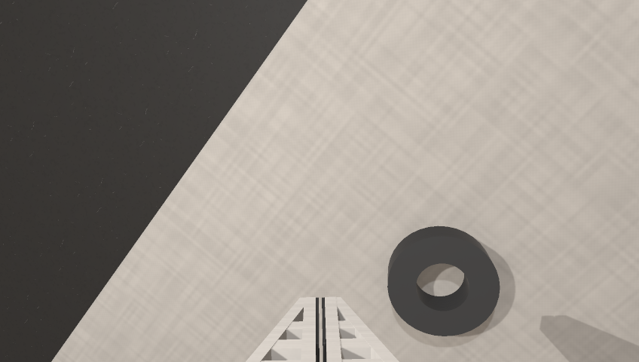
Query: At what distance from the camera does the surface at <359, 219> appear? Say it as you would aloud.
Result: twenty-eight centimetres
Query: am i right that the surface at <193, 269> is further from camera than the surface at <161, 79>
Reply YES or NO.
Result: NO
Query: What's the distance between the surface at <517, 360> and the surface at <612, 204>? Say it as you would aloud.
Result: twelve centimetres
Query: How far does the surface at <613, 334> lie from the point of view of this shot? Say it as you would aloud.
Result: twenty-six centimetres
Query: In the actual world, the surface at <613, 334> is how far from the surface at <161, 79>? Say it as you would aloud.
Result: one hundred twenty-three centimetres
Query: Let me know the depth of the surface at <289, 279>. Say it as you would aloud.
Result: twenty-nine centimetres
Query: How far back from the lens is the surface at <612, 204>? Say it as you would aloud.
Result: twenty-five centimetres
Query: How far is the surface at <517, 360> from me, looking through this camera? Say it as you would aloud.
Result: twenty-eight centimetres
